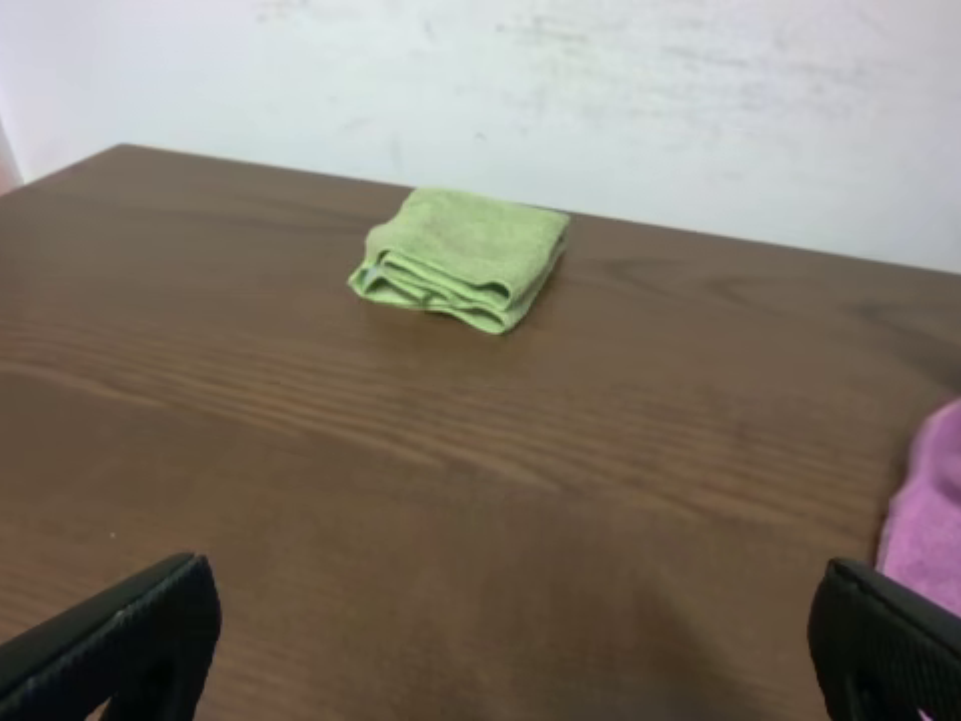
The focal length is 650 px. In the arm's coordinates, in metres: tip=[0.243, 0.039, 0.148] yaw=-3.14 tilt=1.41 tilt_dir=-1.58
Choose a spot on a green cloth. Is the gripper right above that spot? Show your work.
Green cloth: at (467, 249)
Going straight down, the gripper lands: below the picture
Offset right in the picture ≈ -0.020 m
Offset up in the picture ≈ 0.371 m
Picture right, in the arm's axes = (cos(yaw), sin(yaw)) = (cos(-3.14), sin(-3.14)) = (-1.000, -0.002)
Picture up, in the arm's axes = (-sin(yaw), cos(yaw)) = (0.002, -1.000)
Move = offset right * picture right + offset up * picture up = -0.020 * (-1.000, -0.002) + 0.371 * (0.002, -1.000) = (0.021, -0.371) m
New position = tip + move = (0.243, 0.039) + (0.021, -0.371) = (0.264, -0.332) m
Length of the move = sqrt(0.021^2 + (-0.371)^2) = 0.372 m
Lined up (within 0.02 m)? 0.372 >= 0.02, so no
